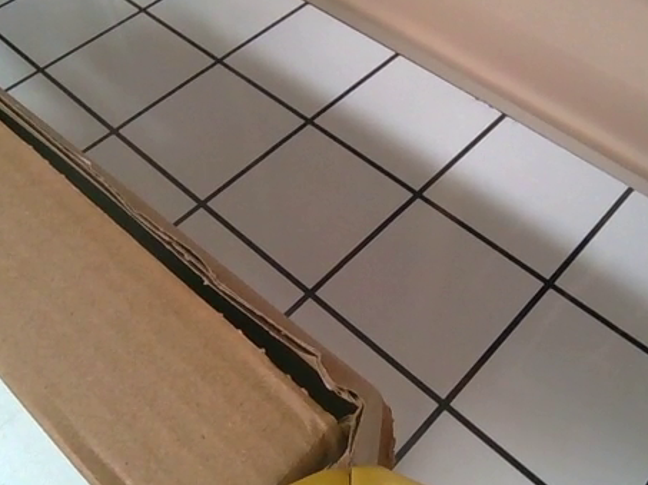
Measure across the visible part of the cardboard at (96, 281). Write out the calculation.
True size ≈ 6.0 cm
Endpoints: (11, 388), (152, 212)
Size in the image = √((152 − 11)² + (388 − 212)²) = 226 px
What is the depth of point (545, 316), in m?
0.323
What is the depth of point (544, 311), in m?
0.324
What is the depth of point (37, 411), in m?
0.130
